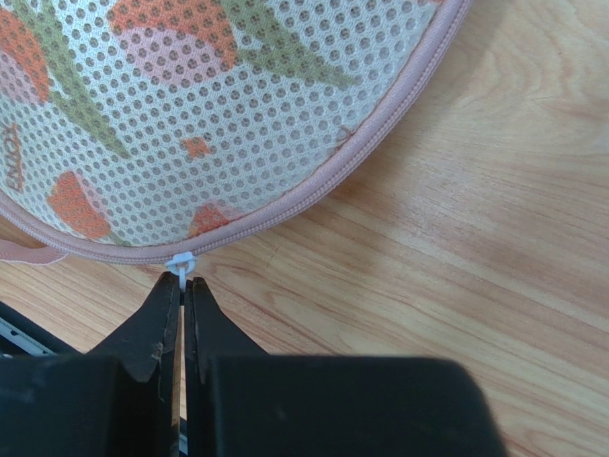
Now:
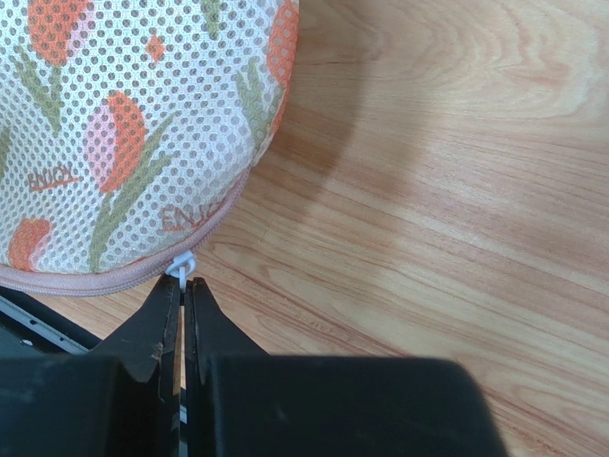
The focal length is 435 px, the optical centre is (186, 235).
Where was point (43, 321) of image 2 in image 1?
[25, 333]
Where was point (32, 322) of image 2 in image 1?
[13, 333]
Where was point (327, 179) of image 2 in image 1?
[344, 206]
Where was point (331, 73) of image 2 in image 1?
hidden
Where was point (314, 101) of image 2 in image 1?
hidden
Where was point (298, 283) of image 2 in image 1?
[305, 312]
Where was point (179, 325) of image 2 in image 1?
on the gripper
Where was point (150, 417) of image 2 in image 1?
on the gripper
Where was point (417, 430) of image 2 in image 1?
on the gripper
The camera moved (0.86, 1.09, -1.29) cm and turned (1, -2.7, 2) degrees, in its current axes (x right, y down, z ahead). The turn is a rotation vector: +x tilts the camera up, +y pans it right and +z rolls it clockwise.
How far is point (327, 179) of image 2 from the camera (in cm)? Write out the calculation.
Same point in image 1: (344, 206)
Lens distortion: small
Corrected for the turn = (344, 206) rotated by (-1, 2.7, -2) degrees = (366, 207)
Disparity in x = 366 - 327 = 39 px
Pixels from centre = 366 - 186 = 180 px
Depth = (focal length * move right - pixels from centre * move ahead) / disparity = (435 * 0.86 - 180 * (-1.29)) / 39 = (374.1 - (-232.2)) / 39 = 606.3 / 39 = 15.5 cm
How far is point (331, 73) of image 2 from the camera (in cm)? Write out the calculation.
Same point in image 1: hidden, so can't triangulate
Estimated depth: about 15.2 cm
